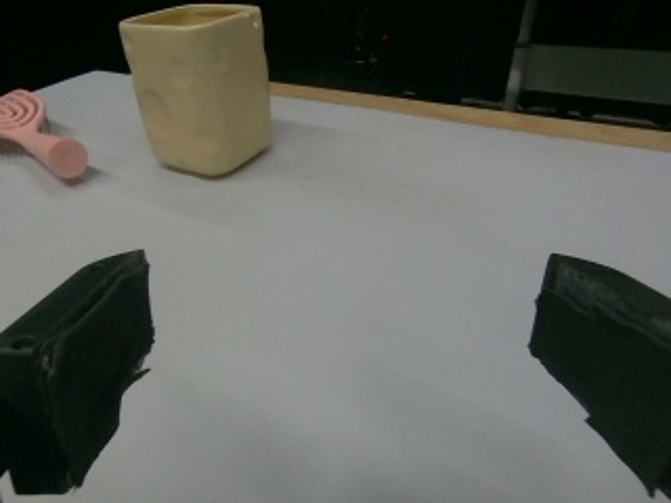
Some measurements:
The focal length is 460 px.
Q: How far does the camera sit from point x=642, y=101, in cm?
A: 148.8 centimetres.
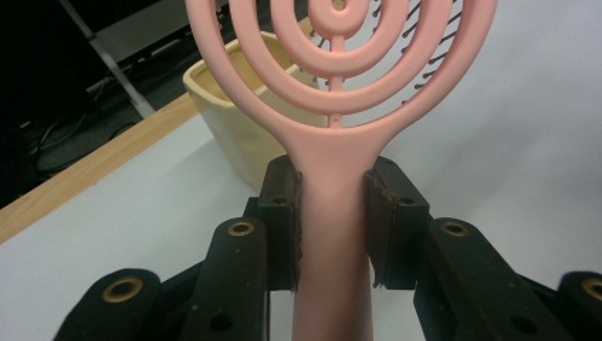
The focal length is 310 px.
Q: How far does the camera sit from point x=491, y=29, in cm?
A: 38.3 centimetres.
